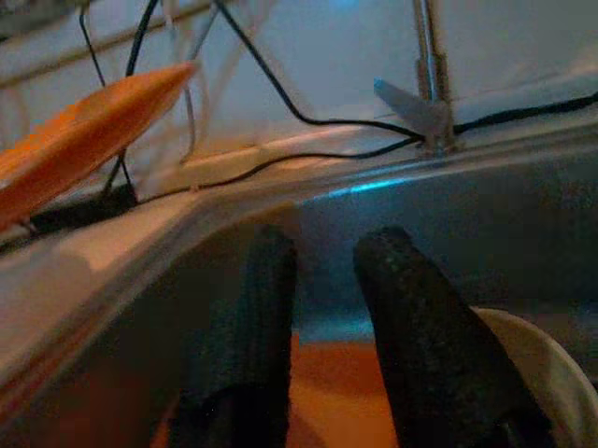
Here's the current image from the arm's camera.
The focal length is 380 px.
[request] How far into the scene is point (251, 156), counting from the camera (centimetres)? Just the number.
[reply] 47.6
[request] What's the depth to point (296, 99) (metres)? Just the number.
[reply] 0.432
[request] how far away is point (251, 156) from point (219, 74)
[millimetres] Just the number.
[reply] 104
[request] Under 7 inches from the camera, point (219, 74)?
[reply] No
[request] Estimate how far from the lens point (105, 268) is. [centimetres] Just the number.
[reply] 34.3
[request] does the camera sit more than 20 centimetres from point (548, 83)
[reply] Yes
